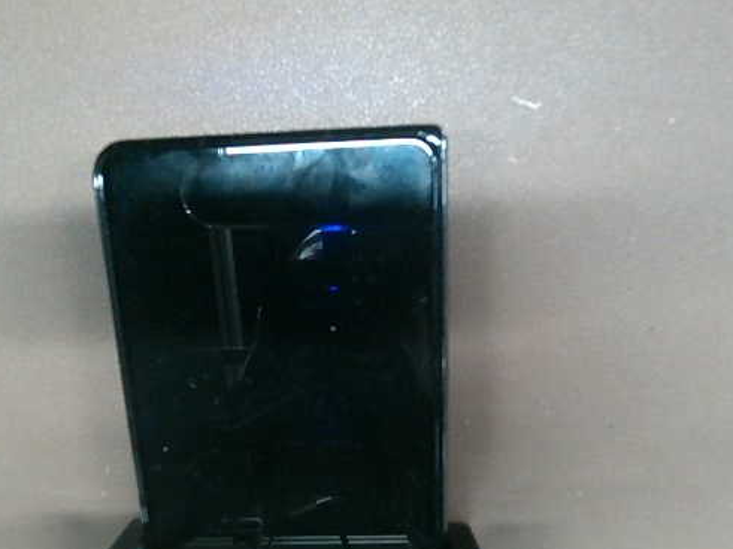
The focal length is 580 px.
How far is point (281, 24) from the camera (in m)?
0.115
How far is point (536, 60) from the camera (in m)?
0.116
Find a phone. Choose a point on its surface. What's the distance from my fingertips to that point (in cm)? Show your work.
Where the fingertips would meet: at (306, 545), depth ≈ 16.4 cm
Phone: at (275, 258), depth ≈ 11.0 cm
Forward = object depth - fingertip depth = 11.0 - 16.4 = -5.4 cm
Right of the fingertips ≈ -0.2 cm
Down from the fingertips ≈ -7.4 cm
Distance = √(forward² + right² + down²) = √((-5.4)² + (-0.2)² + (-7.4)²) = 9.2 cm
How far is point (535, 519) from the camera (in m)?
0.142
